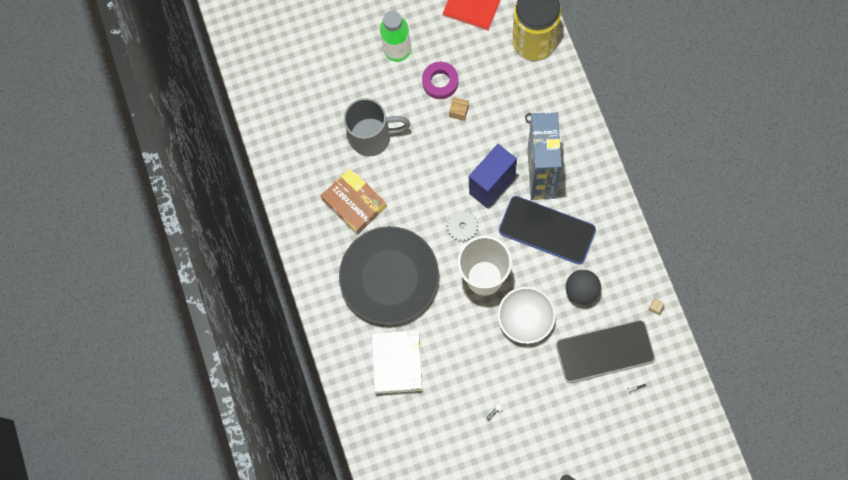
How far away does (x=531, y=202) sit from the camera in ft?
6.394

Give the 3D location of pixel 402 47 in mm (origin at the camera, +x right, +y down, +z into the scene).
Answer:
(-36, -320, 1979)

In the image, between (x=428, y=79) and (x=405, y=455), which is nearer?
(x=405, y=455)

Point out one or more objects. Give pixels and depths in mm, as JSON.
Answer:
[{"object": "bowl", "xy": [526, 315], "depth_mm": 1907}, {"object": "phone", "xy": [547, 230], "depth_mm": 1936}]

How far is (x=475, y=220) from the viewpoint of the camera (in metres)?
1.942

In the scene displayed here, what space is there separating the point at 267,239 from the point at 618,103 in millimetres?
848

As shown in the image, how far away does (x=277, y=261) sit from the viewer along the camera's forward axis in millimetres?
2644

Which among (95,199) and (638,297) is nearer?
(638,297)

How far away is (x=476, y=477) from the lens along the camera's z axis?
6.075 feet

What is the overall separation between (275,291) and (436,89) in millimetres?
780

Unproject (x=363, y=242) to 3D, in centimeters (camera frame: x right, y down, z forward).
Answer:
(-9.8, 0.4, 193.5)

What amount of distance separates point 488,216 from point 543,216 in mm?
90

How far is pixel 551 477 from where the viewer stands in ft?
6.058

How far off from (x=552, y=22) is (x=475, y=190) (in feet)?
0.962

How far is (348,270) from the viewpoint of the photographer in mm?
1927

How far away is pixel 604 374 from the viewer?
1877 mm

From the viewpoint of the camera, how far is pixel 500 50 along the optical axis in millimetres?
2027
